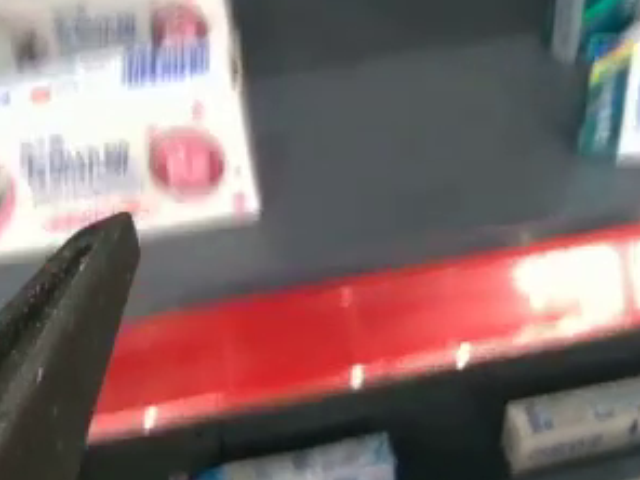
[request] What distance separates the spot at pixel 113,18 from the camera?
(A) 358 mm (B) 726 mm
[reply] (A)
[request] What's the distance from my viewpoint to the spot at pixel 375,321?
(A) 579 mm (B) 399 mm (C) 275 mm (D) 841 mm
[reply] (C)
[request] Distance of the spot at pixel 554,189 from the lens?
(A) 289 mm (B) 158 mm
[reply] (A)
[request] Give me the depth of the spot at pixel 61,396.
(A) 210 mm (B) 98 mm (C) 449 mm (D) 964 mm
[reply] (B)
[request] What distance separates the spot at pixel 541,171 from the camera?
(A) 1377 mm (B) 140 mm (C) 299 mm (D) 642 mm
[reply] (C)
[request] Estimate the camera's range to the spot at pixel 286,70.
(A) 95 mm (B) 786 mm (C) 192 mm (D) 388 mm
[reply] (D)
